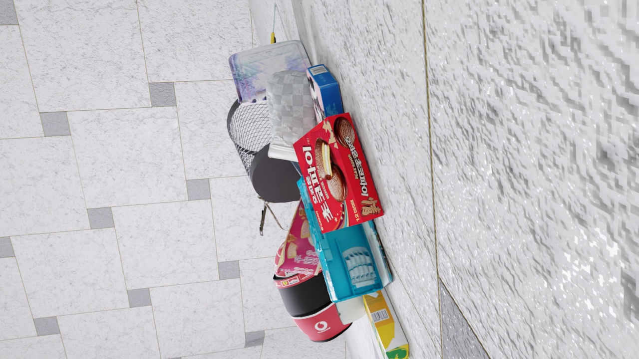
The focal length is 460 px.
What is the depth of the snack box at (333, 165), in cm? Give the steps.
Endpoints: (322, 120), (357, 224)
Actual size ≈ 16.5 cm
Size in the image = √((357 - 322)² + (224 - 120)²) = 110 px
Depth = focal length · actual size / size in the image = 460 · 16.5 / 110 = 69.0 cm
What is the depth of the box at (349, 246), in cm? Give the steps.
Endpoints: (302, 177), (341, 301)
Actual size ≈ 21.8 cm
Size in the image = √((341 - 302)² + (301 - 177)²) = 130 px
Depth = focal length · actual size / size in the image = 460 · 21.8 / 130 = 77.1 cm
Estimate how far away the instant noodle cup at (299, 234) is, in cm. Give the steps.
Endpoints: (300, 199), (304, 274)
Actual size ≈ 14.5 cm
Size in the image = √((304 - 300)² + (274 - 199)²) = 75 px
Depth = focal length · actual size / size in the image = 460 · 14.5 / 75 = 88.9 cm
